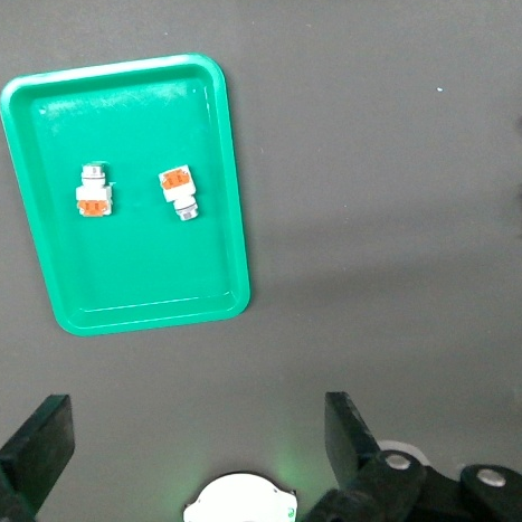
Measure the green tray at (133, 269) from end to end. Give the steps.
Actual span ≈ 33.1 cm
Opposite edges: (108, 65), (143, 328)
Span in pixels = √((143 − 108)² + (328 − 65)²) = 265 px
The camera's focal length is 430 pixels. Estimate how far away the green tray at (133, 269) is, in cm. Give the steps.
Distance from the camera = focal length × actual span ÷ span in pixels = 430 × 33.1 ÷ 265 = 53.7 cm
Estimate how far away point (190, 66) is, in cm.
49.4
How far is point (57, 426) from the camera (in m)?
0.139
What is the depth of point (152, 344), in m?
0.627
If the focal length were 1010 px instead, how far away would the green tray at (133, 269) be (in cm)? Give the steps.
Distance from the camera = focal length × actual span ÷ span in pixels = 1010 × 33.1 ÷ 265 = 126.2 cm
